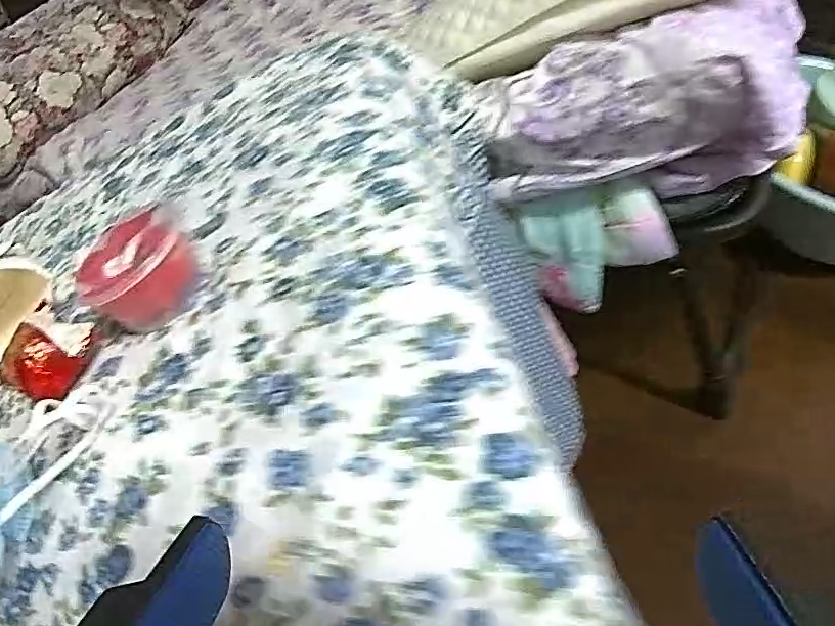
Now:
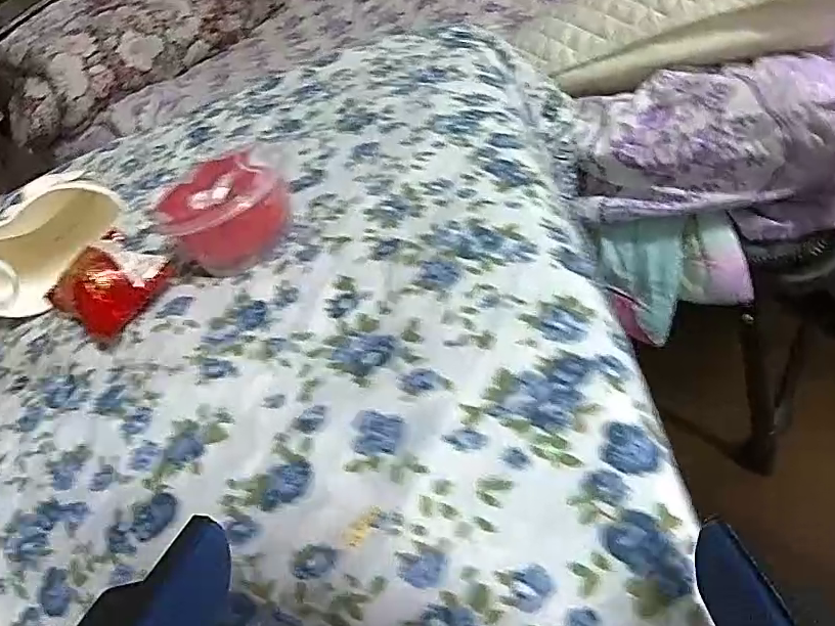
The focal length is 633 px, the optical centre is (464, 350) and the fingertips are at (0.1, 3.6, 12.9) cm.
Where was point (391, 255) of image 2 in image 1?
[288, 294]
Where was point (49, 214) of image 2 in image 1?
out of view
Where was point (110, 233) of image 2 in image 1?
[41, 304]
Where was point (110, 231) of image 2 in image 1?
[41, 302]
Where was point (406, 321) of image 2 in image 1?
[305, 358]
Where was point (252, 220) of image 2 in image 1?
[162, 277]
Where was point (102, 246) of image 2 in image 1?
[35, 319]
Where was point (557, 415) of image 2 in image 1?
[440, 433]
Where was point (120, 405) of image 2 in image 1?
[72, 469]
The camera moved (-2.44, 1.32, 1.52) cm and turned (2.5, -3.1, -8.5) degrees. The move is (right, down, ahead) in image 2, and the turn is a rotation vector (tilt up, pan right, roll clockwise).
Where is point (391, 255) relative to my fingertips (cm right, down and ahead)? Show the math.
In image 1: (288, 294)
Lens distortion: too large to triangulate
Estimated depth ~ 21.3 cm
Right of the camera = (x - centre x) * depth / focal length = (391 - 464) * 21.3 / 633 = -2.5 cm
Down from the camera = (y - centre y) * depth / focal length = (255 - 350) * 21.3 / 633 = -3.2 cm
From the fingertips = (right, down, depth) - fingertips = (-2.5, -3.2, 21.3) - (0.1, 3.6, 12.9) = (-2.6, -6.8, 8.4) cm
Between the fingers? no
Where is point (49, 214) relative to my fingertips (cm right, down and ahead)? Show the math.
In image 1: out of view, so can't triangulate
Estimated depth ~ 23.2 cm
Right of the camera ~ -18.4 cm
Down from the camera ~ -6.1 cm
From the fingertips = (right, down, depth) - fingertips = (-18.4, -6.1, 23.2) - (0.1, 3.6, 12.9) = (-18.5, -9.7, 10.3) cm
Between the fingers? no
